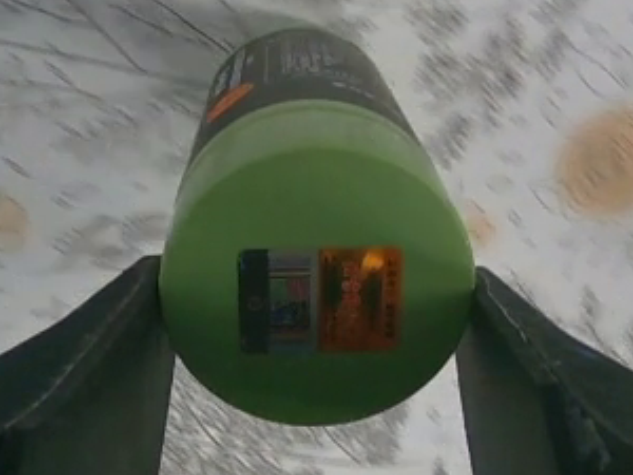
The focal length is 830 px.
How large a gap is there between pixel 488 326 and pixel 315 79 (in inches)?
2.43

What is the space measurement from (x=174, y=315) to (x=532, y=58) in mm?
166

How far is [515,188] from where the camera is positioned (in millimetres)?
270

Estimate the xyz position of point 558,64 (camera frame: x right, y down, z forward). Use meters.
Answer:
(0.076, -0.054, 0.255)

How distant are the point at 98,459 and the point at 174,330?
0.110ft

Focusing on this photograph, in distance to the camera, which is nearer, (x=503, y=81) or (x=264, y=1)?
(x=264, y=1)

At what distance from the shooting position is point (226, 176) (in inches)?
4.78

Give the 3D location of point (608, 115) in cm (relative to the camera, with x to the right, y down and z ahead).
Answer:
(9.5, -4.0, 26.7)

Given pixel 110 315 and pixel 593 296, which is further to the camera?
pixel 593 296

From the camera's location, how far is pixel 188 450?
0.917ft

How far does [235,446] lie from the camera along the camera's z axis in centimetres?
28.3

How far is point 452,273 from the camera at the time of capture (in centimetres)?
12.9

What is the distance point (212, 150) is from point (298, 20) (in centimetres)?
10.7

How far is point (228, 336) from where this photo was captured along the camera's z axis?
13.0 centimetres

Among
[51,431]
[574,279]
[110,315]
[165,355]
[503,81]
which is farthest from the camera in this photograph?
[574,279]

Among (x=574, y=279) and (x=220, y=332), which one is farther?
(x=574, y=279)

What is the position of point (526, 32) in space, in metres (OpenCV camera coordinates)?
(0.064, -0.062, 0.248)

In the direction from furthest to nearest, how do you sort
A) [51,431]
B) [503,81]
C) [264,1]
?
[503,81] > [264,1] > [51,431]

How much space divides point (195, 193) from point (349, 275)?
26mm

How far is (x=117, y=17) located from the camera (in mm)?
217

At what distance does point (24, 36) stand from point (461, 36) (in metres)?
0.123

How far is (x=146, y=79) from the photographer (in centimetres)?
22.5

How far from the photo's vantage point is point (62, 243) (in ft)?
0.784
